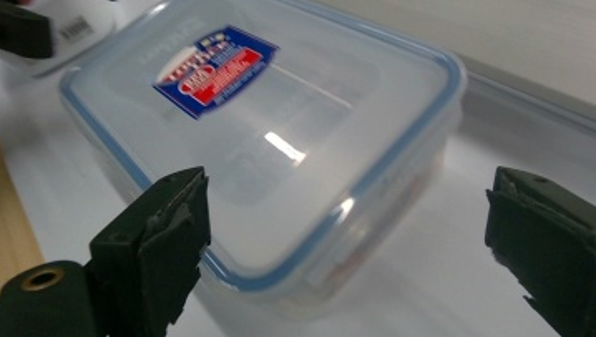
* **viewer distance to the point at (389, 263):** 6.8 inches
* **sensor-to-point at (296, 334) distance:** 6.6 inches
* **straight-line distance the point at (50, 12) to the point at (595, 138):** 16.4 inches
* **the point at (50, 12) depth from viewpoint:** 12.8 inches
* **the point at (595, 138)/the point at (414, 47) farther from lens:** The point at (595, 138)
